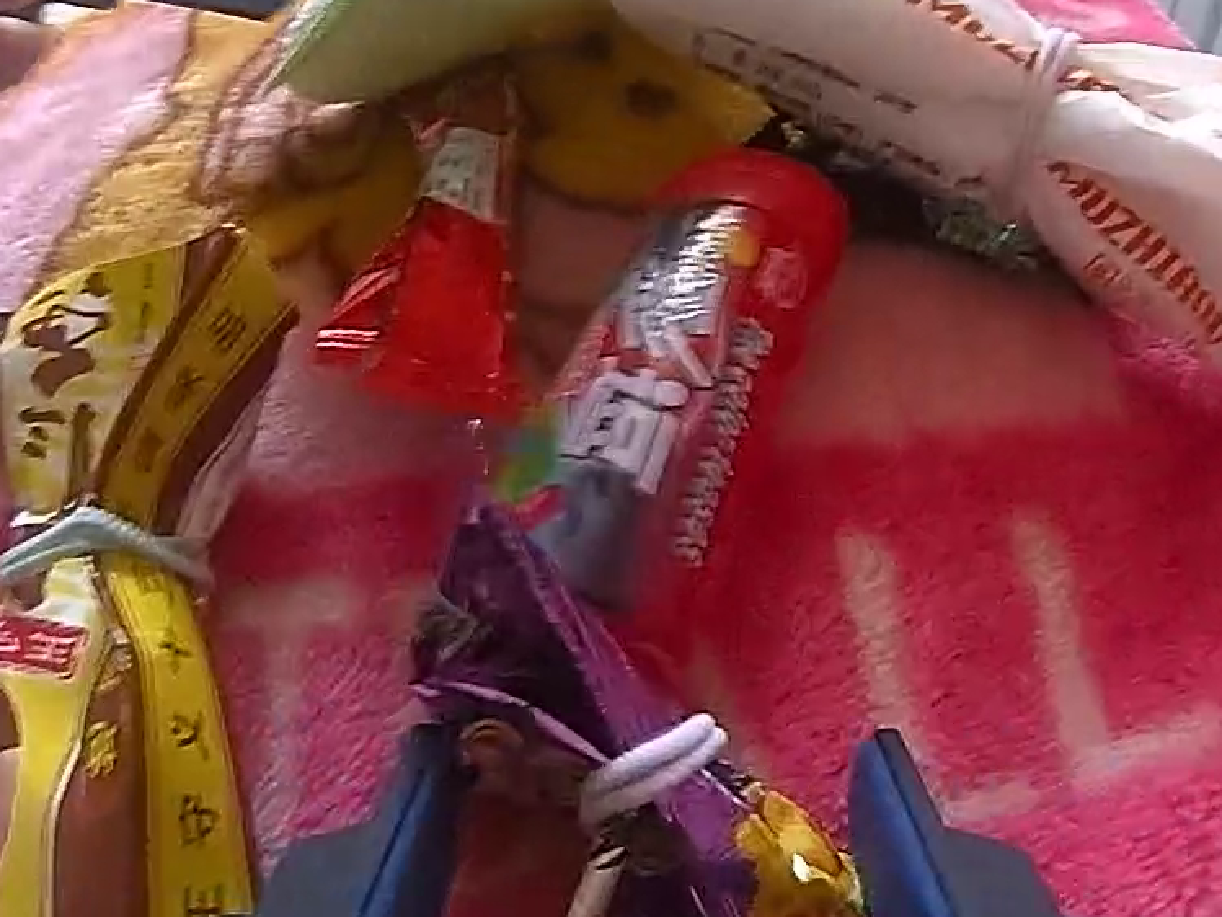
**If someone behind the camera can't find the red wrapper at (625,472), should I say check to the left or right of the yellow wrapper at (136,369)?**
right

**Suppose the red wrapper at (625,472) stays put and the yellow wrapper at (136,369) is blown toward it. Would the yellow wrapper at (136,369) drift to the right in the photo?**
yes

